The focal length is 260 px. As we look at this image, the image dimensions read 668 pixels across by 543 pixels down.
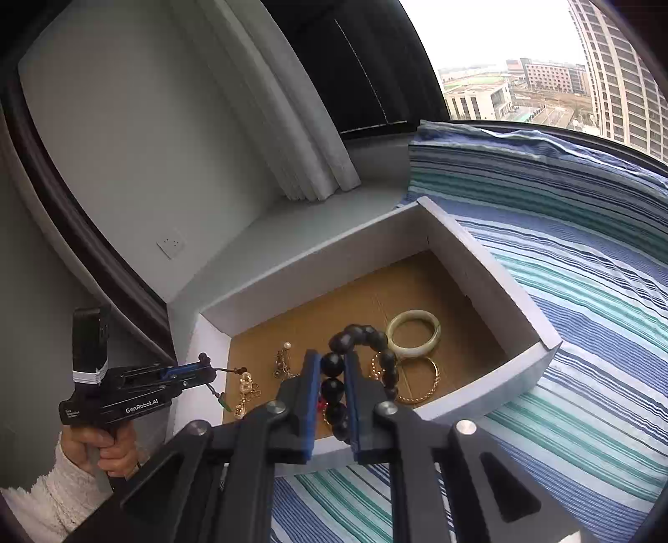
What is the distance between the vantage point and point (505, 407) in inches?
8.59

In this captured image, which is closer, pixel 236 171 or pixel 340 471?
pixel 340 471

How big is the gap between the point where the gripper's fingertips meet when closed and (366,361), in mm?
230

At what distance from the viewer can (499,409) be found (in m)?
0.221

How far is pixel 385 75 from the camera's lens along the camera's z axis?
54.0 centimetres

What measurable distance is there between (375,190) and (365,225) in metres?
0.358

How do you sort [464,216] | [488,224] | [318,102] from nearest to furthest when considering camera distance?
1. [488,224]
2. [464,216]
3. [318,102]

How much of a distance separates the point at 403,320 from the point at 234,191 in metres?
0.827

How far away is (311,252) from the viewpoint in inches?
16.33

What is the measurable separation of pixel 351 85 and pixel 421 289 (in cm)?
71.0

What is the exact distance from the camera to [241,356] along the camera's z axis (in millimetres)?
468

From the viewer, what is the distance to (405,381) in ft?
0.994

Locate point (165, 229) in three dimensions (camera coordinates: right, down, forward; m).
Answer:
(-0.604, -0.214, 0.781)

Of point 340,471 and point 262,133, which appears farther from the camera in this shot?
point 262,133

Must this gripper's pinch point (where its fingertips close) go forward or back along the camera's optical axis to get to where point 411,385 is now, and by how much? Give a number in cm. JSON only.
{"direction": "forward", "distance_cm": 16.7}

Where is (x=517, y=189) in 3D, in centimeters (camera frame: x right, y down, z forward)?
(37.7, -19.9, 39.0)

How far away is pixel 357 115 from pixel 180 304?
90.3 cm

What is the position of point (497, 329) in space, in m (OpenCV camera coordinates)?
(0.207, 0.052, 0.267)

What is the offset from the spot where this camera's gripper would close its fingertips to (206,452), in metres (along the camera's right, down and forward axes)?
(-0.037, 0.012, -0.072)

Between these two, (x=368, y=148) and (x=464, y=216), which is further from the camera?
(x=368, y=148)

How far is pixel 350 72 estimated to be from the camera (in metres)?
0.595

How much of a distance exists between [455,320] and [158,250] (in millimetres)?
952

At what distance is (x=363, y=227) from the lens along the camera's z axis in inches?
15.66

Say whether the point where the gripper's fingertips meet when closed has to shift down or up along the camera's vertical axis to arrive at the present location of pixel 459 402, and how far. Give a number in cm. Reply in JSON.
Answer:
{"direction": "down", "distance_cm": 5.5}

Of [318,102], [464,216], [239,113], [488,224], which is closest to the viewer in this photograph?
[488,224]

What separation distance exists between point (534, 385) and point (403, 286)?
0.258 metres

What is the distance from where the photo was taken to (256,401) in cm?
38.0
